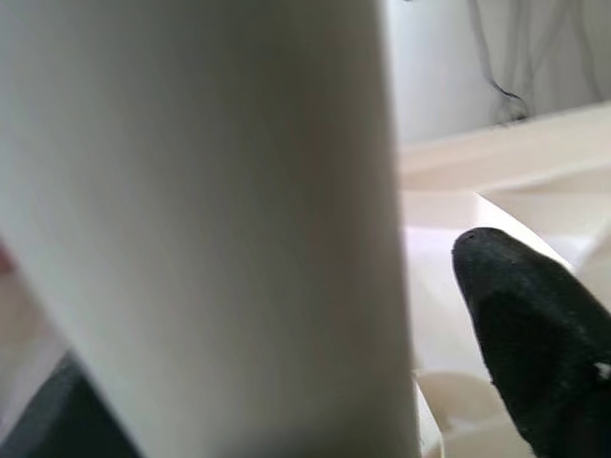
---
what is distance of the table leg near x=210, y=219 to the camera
1.9 inches.

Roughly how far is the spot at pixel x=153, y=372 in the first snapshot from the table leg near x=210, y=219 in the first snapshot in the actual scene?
1.0 inches.

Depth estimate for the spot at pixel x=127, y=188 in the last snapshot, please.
1.8 inches.

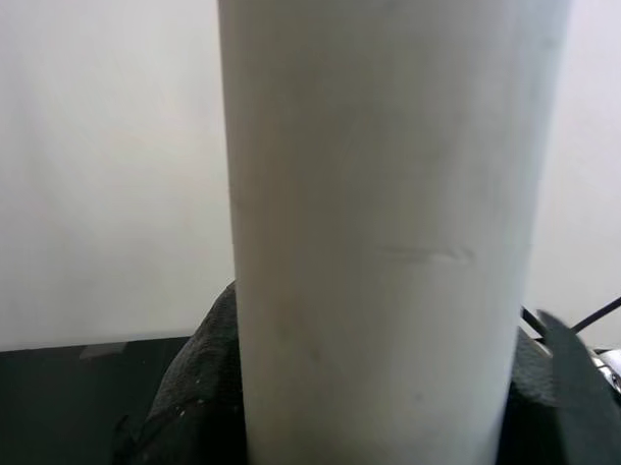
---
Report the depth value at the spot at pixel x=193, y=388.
2.4 inches.

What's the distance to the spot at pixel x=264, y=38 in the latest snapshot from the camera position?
2.0 inches.

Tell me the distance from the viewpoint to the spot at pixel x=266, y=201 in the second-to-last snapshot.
1.9 inches.

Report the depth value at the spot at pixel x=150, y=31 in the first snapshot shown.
1.6 inches.

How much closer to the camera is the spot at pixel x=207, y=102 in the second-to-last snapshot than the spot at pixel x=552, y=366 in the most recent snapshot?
0.8 inches.

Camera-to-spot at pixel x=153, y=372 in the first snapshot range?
2.2 inches.

